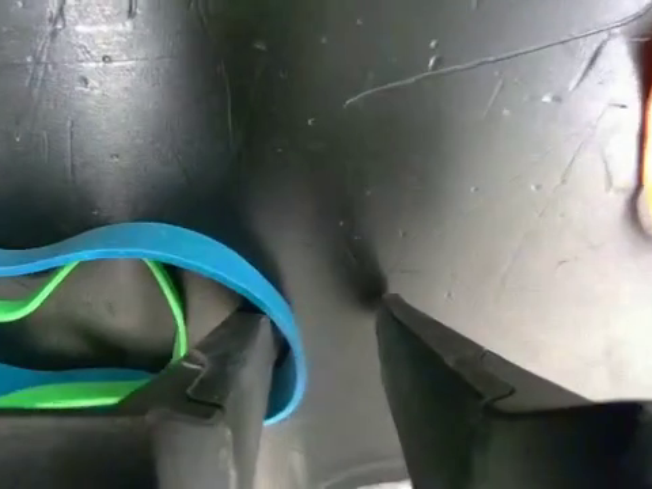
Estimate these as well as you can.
[request] Depth difference? the point at 569,353 vs. the point at 473,68.
[reply] about 4.4 centimetres
[request] Depth difference? the point at 526,178 vs. the point at 118,200.
[reply] about 2.2 centimetres
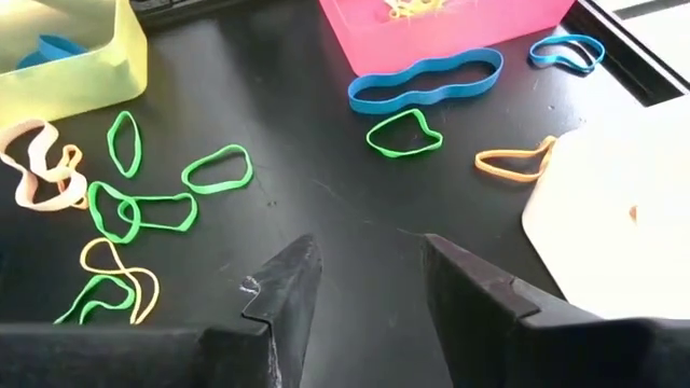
[request] Depth difference? the point at 67,17 vs. the point at 132,268.
[reply] about 11.4 centimetres
[request] Depth difference? the point at 427,191 vs. the point at 469,360.
[reply] about 21.8 centimetres
